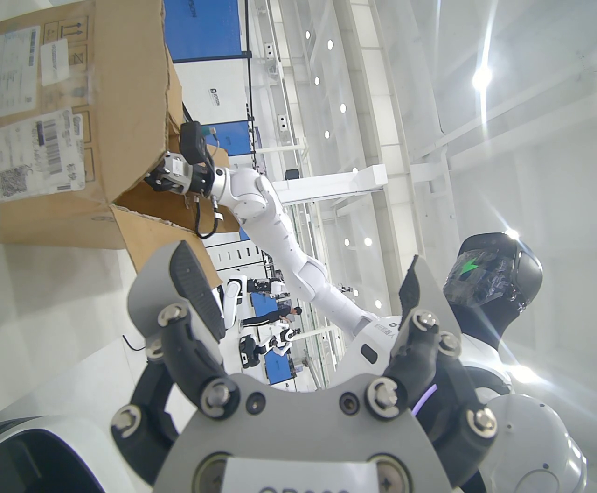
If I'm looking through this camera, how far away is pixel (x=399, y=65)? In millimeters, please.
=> 4588 mm
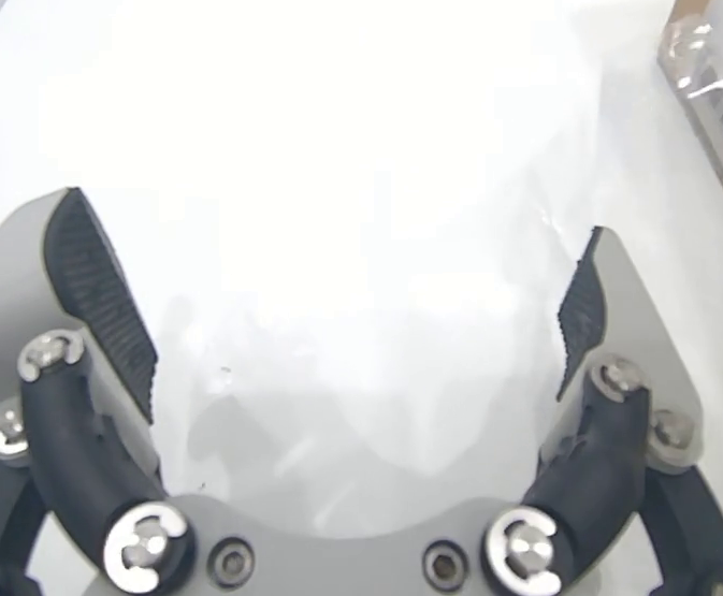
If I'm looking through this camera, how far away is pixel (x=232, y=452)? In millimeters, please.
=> 152 mm
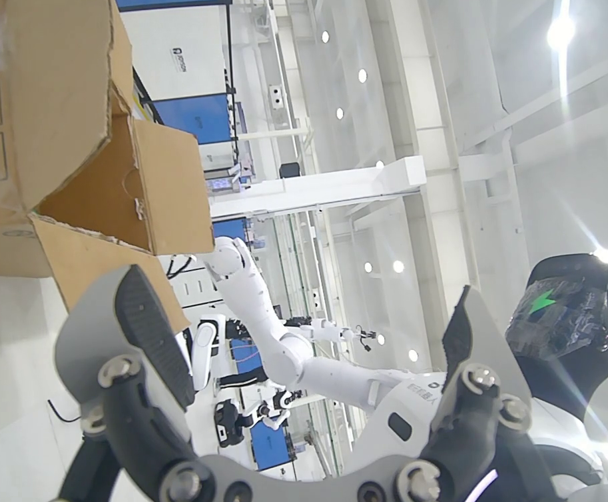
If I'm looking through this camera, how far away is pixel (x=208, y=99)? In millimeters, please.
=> 3938 mm
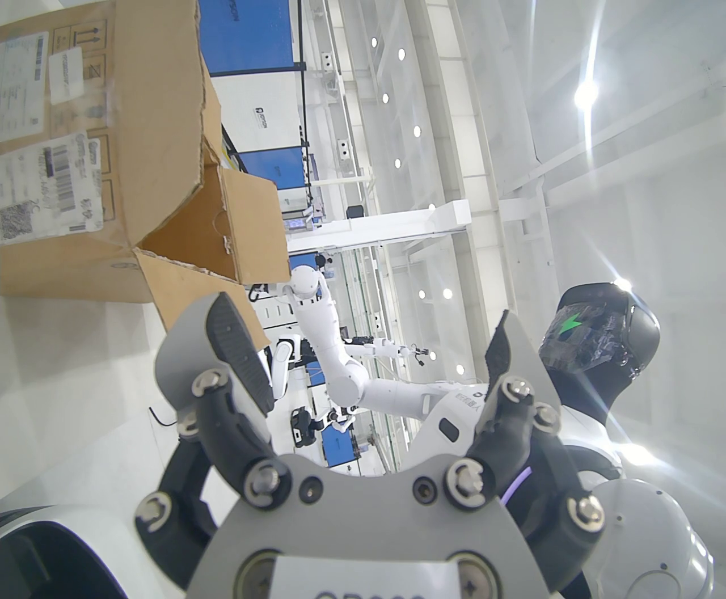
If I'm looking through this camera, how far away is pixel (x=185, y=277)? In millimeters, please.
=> 265 mm
